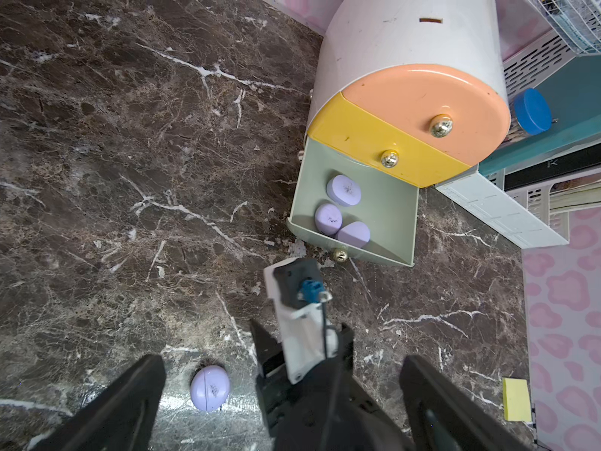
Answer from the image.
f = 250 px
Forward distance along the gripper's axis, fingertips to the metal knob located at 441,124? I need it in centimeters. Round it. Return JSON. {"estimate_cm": 23}
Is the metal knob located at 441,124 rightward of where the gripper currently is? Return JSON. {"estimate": true}
